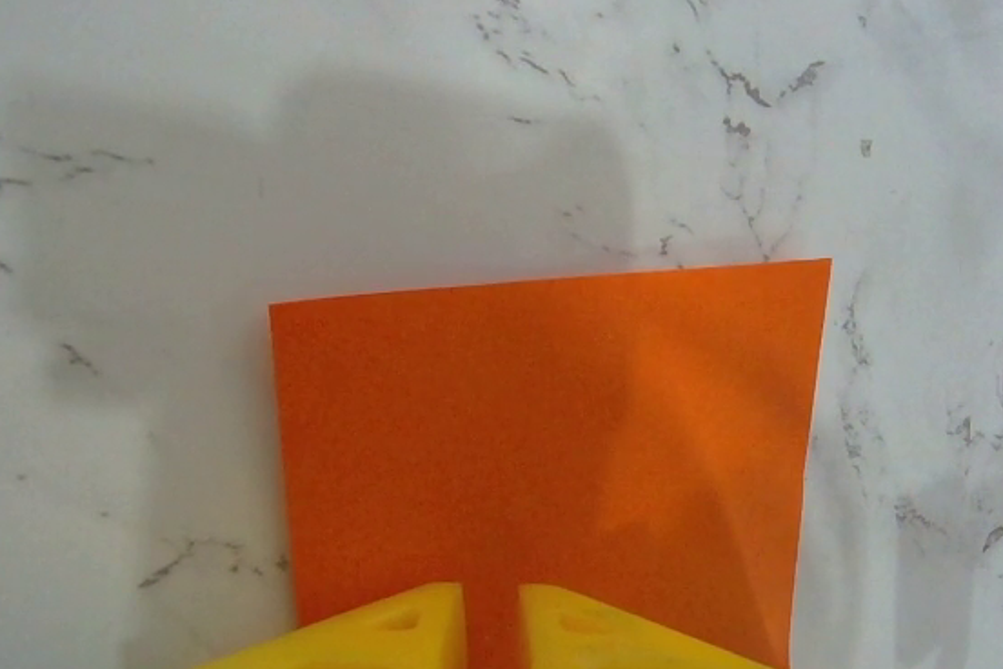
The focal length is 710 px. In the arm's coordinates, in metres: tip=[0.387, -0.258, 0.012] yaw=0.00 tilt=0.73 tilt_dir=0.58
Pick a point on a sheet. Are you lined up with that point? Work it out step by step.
Sheet: pixel (540, 422)
Where the gripper would land if lowered straight down: (487, 620)
Error right in the image ≈ 0.008 m
Error up in the image ≈ 0.026 m
Image right, in the arm's axes = (cos(yaw), sin(yaw)) = (cos(0.00), sin(0.00)) = (1.000, 0.000)
Image up, in the arm's axes = (-sin(yaw), cos(yaw)) = (0.000, 1.000)
Move = error right * image right + error up * image up = 0.008 * (1.000, 0.000) + 0.026 * (0.000, 1.000) = (0.008, 0.026) m
Target = tip + move = (0.387, -0.258) + (0.008, 0.026) = (0.395, -0.232) m
Distance to move = sqrt(0.008^2 + 0.026^2) = 0.027 m
Lined up (within 0.02 m)? 0.027 >= 0.02, so no
